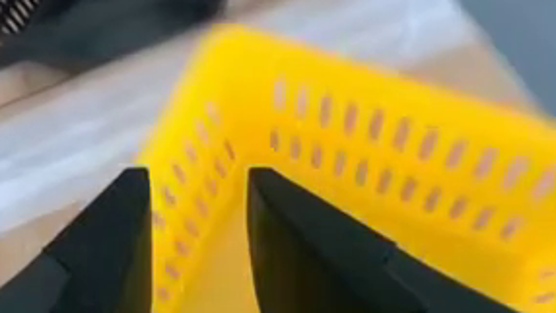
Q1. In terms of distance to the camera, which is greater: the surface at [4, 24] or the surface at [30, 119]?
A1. The surface at [4, 24].

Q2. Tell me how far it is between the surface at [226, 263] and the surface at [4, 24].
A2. 28.0 centimeters.

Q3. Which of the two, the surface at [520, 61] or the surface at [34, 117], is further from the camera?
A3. The surface at [520, 61].

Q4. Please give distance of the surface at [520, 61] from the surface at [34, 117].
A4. 120.8 centimeters.

